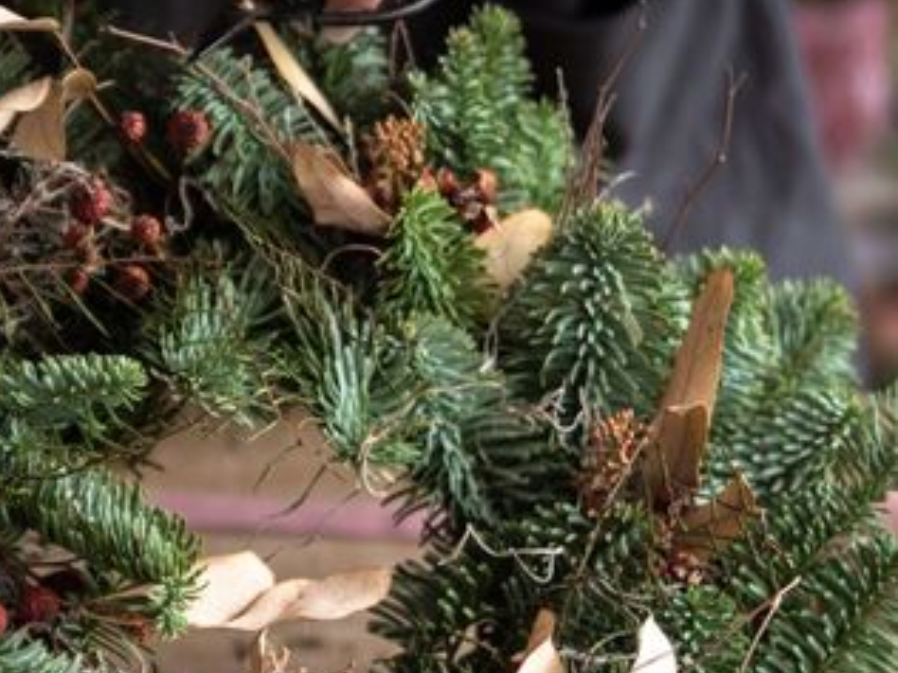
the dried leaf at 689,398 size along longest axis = 3.3 in
